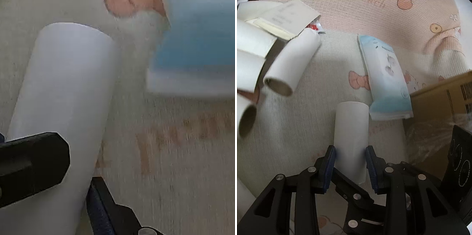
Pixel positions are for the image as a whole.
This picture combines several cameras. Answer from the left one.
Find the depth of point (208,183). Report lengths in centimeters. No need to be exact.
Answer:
It's roughly 13 centimeters from the lens.
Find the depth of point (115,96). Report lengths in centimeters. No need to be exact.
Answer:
It's roughly 15 centimeters from the lens.
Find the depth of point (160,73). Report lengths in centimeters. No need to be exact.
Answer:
It's roughly 14 centimeters from the lens.
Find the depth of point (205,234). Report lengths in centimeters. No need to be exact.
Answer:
It's roughly 12 centimeters from the lens.
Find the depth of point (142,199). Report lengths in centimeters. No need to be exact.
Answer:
It's roughly 13 centimeters from the lens.
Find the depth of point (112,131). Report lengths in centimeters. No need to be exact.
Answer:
It's roughly 14 centimeters from the lens.
